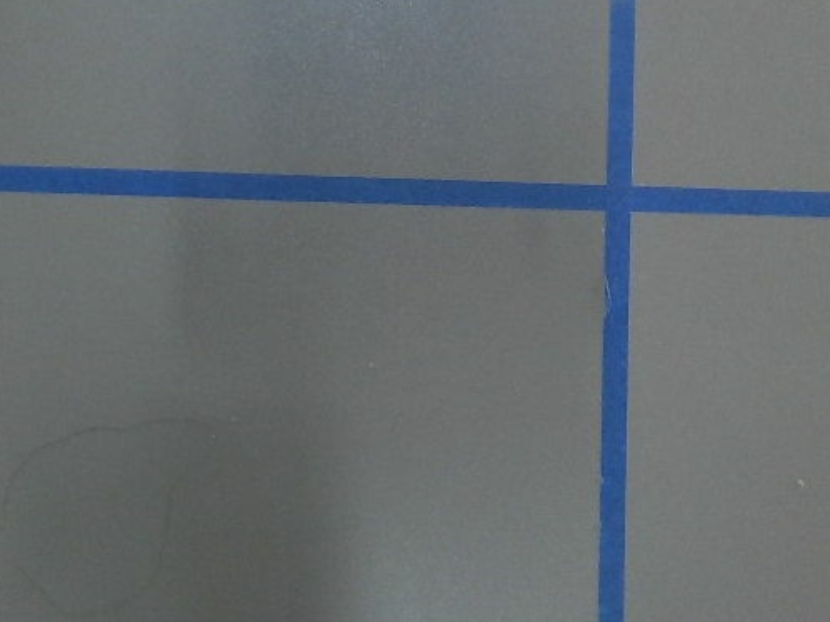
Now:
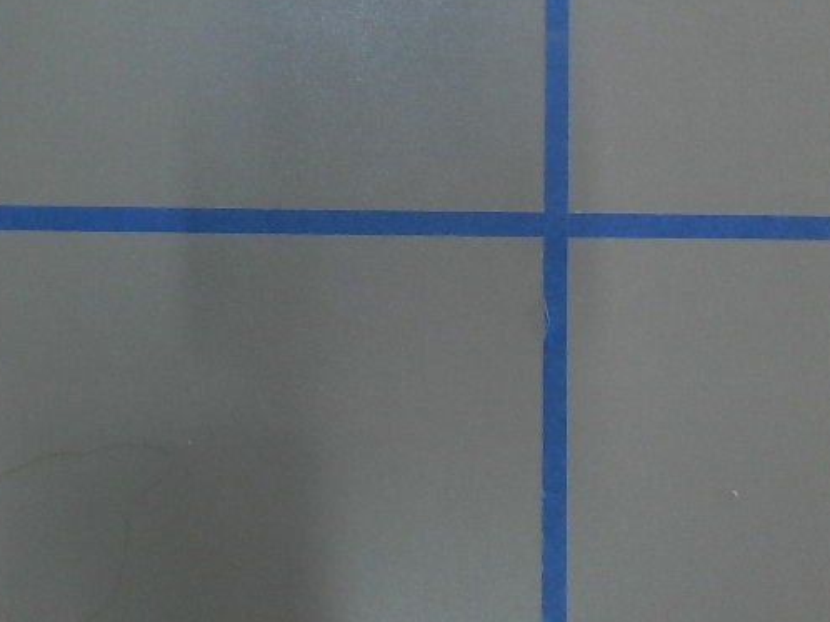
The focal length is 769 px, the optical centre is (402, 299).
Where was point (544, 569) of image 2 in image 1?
[600, 557]
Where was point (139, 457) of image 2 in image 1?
[181, 434]
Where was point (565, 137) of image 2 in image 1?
[630, 106]
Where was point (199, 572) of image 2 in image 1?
[243, 554]
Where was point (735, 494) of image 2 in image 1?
[802, 483]
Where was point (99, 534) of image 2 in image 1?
[140, 513]
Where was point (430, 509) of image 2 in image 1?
[483, 493]
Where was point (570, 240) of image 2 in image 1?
[634, 215]
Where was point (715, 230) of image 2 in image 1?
[786, 206]
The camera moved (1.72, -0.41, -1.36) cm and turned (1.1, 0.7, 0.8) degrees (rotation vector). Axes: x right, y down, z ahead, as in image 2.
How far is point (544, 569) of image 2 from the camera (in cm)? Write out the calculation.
In image 1: (600, 557)
Lens distortion: small
With the camera's turn undone = (600, 557) rotated by (-1.1, -0.7, -0.8) degrees = (595, 570)
Disparity in x = 595 - 544 = 51 px
Pixels from centre = 595 - 402 = 193 px
Depth = (focal length * move right - pixels from centre * move ahead) / disparity = (769 * 1.72 - 193 * (-1.36)) / 51 = (1322.68 - (-262.48)) / 51 = 1585.16 / 51 = 31.1 cm
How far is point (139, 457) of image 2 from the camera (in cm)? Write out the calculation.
In image 1: (181, 434)
Lens distortion: small
With the camera's turn undone = (181, 434) rotated by (-1.1, -0.7, -0.8) degrees = (172, 453)
Disparity in x = 172 - 139 = 33 px
Pixels from centre = 172 - 402 = -230 px
Depth = (focal length * move right - pixels from centre * move ahead) / disparity = (769 * 1.72 - (-230) * (-1.36)) / 33 = (1322.68 - 312.8) / 33 = 1009.88 / 33 = 30.6 cm
